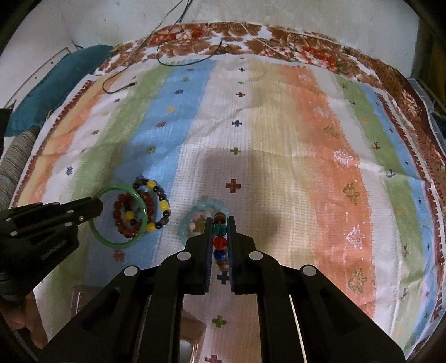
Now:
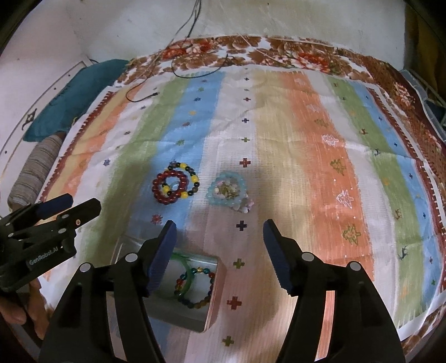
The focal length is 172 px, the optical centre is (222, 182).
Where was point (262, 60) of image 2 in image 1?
[261, 50]
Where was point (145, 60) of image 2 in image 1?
[131, 46]
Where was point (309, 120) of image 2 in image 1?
[318, 128]
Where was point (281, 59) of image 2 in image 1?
[282, 51]
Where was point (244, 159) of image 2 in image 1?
[233, 181]
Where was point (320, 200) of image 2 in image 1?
[327, 241]
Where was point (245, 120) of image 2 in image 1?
[237, 123]
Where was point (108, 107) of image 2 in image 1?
[83, 99]
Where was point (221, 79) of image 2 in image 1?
[210, 69]
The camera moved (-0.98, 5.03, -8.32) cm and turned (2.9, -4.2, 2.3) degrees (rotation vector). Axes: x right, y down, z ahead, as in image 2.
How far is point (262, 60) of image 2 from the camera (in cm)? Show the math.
In image 1: (261, 50)
Lens distortion: too large to triangulate
Estimated depth ~ 55.8 cm
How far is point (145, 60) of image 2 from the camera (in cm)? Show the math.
In image 1: (131, 46)
Lens distortion: too large to triangulate
Estimated depth ~ 69.6 cm
